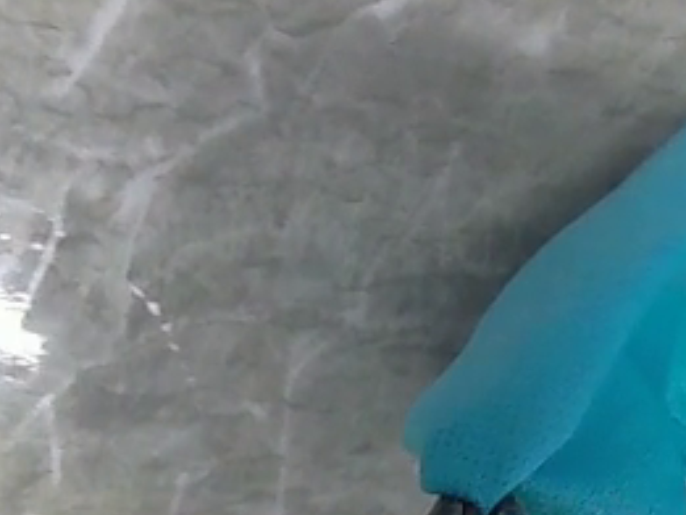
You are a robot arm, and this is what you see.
[INFO] closest between the spot at column 595, row 290 and the spot at column 482, row 264: the spot at column 595, row 290
[INFO] measured depth of the spot at column 90, row 224: 0.21 metres
[INFO] the spot at column 482, row 264 → the spot at column 90, row 224 length: 0.08 metres
[INFO] the spot at column 17, row 158 observed depth: 0.21 metres
[INFO] the spot at column 40, row 384 observed depth: 0.22 metres
[INFO] camera-to-spot at column 172, row 245 distance: 0.22 metres
[INFO] Distance (the spot at column 172, row 245, the spot at column 17, row 158): 0.03 metres
[INFO] the spot at column 634, row 40 depth (from camera): 0.22 metres
